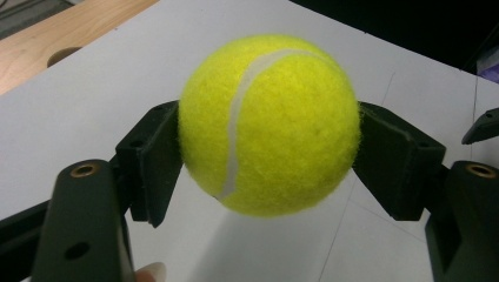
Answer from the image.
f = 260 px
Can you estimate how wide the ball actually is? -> That'd be about 0.064 meters.
